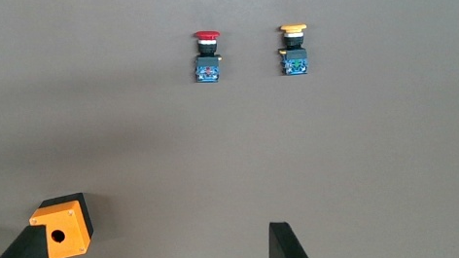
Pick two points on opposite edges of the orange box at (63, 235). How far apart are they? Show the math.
Real size ≈ 9.6 cm
Endpoints: (53, 199), (70, 256)
Size in pixels = √((70 − 53)² + (256 − 199)²) = 59 px
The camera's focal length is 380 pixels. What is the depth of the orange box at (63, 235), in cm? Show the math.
Depth = focal length × real size / size in pixels = 380 × 9.6 / 59 = 61.8 cm
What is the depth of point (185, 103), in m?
0.615
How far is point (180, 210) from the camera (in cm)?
64.7
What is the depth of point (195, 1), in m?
0.587
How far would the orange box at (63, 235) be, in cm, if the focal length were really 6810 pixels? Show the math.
Depth = focal length × real size / size in pixels = 6810 × 9.6 / 59 = 1108.1 cm
